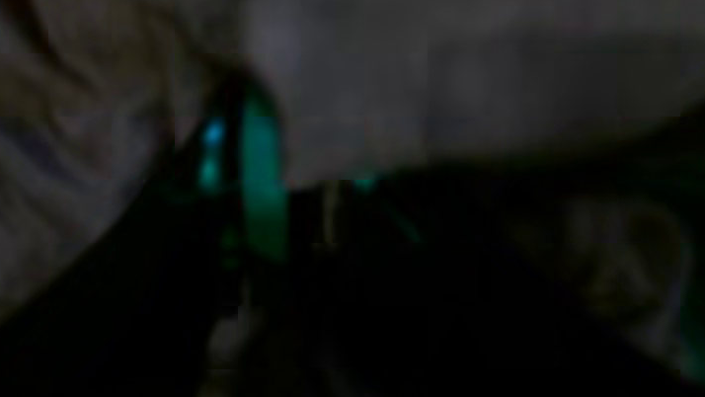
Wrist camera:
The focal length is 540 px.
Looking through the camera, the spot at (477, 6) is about 83 mm away.
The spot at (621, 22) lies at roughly 81 mm from the camera.
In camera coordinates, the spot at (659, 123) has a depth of 87 mm.
